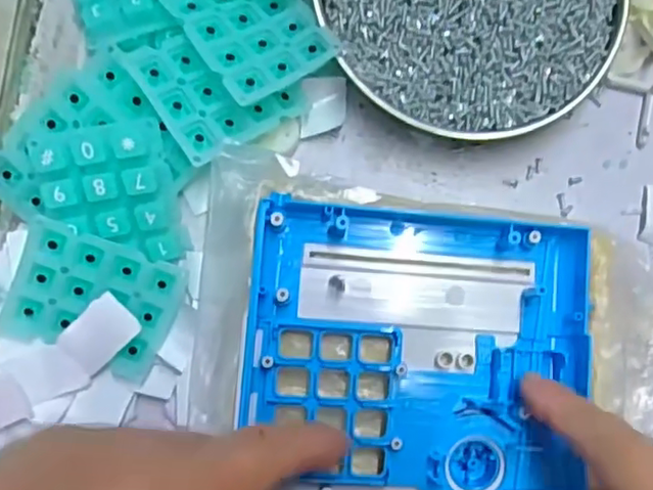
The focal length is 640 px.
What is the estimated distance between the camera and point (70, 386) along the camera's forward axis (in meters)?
0.276

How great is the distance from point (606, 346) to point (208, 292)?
0.523ft

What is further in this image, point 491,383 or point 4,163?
point 4,163

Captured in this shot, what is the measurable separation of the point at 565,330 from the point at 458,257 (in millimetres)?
53

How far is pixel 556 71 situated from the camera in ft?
0.885

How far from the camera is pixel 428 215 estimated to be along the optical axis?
0.260 meters

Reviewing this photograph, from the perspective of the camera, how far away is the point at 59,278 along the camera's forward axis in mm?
269

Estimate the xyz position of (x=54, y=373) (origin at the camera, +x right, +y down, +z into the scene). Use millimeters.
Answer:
(-109, 53, 275)

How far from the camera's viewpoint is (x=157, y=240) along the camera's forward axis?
27.9 cm

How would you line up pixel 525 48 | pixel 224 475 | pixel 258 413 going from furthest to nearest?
pixel 525 48, pixel 258 413, pixel 224 475

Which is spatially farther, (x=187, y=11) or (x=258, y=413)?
(x=187, y=11)

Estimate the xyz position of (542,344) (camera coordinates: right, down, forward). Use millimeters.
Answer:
(88, 40, 251)

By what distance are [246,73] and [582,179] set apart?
0.157 meters

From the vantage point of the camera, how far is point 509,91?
27.1 cm

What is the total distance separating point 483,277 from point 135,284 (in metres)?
0.141

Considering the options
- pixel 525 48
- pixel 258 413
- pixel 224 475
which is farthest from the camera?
pixel 525 48

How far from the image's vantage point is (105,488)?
0.170m

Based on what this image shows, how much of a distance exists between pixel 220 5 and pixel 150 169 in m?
0.073

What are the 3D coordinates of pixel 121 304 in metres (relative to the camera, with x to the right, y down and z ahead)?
(-0.081, 0.024, 0.271)

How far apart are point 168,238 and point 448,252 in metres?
0.117

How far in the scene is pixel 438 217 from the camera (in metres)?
0.261

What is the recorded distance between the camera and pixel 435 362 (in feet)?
0.831

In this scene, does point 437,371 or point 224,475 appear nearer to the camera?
point 224,475
